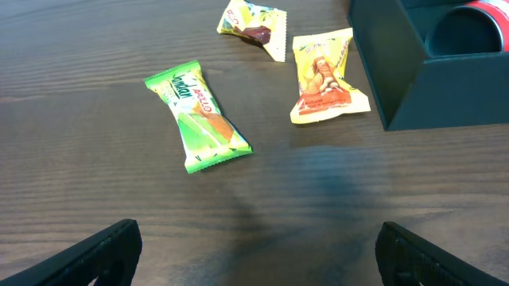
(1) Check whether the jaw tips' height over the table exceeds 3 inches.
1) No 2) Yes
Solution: 2
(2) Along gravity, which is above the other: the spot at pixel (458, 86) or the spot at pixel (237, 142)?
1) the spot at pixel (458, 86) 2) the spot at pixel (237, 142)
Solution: 1
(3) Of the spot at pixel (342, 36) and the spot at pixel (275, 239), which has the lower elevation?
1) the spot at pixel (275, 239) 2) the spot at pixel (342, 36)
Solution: 1
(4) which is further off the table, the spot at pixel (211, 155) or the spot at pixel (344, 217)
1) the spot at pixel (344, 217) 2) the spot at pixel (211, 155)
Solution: 2
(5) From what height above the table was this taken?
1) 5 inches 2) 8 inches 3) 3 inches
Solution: 2
